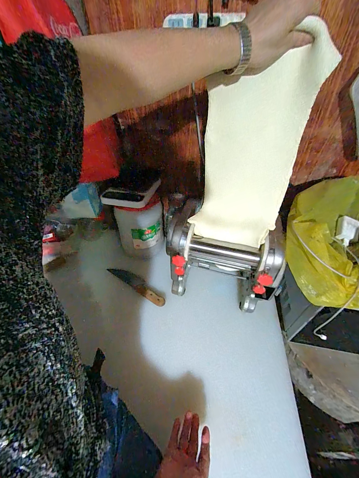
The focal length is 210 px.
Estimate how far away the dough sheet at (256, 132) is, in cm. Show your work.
Endpoints: (309, 15), (219, 241)
Actual size ≈ 51.7 cm
Size in the image = √((309 - 219)² + (241 - 15)²) = 243 px
Distance from the camera = focal length × actual size / size in the image = 210 × 51.7 / 243 = 44.7 cm
